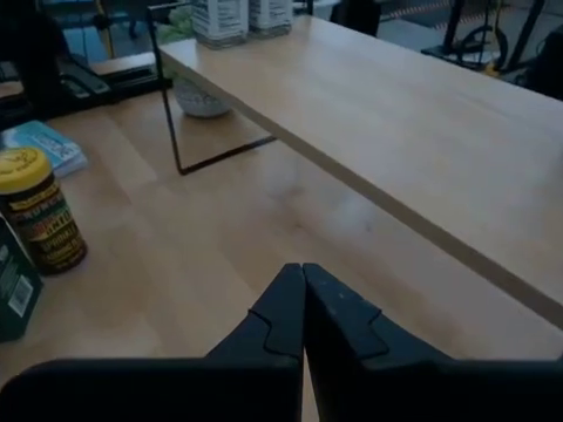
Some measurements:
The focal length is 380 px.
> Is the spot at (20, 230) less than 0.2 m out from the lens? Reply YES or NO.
NO
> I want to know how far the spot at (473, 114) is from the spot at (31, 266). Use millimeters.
roughly 368 mm
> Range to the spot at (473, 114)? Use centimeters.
roughly 27.8 cm
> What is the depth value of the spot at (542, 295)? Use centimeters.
roughly 16.1 cm
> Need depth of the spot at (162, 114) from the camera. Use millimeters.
roughly 568 mm
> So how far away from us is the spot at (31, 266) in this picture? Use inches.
roughly 12.2 in
